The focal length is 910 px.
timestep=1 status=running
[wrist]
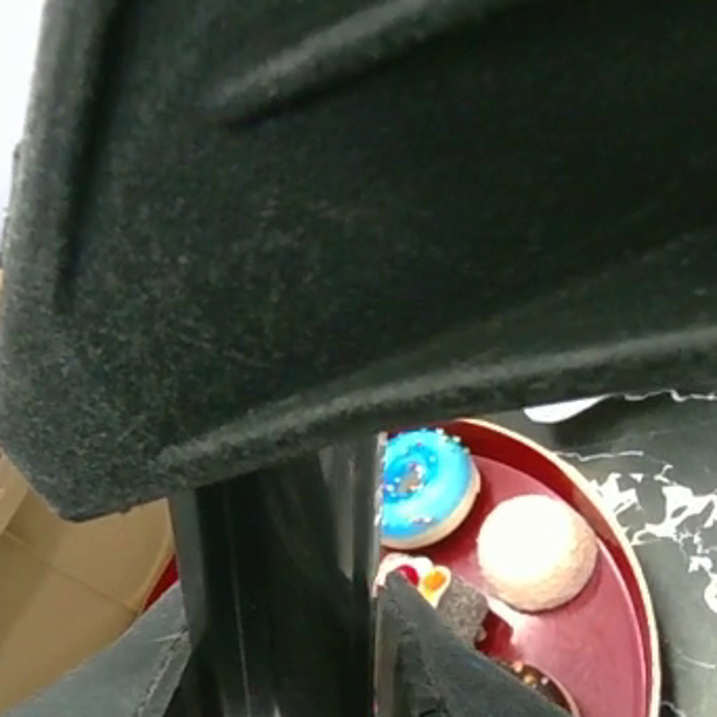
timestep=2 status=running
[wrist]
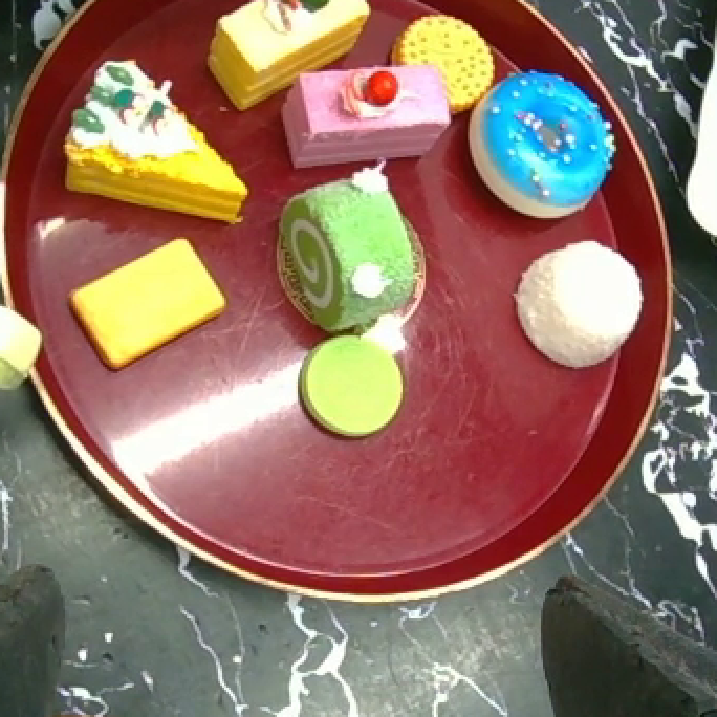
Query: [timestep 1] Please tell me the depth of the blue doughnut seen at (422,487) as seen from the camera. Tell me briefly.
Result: Somewhere near 475 millimetres.
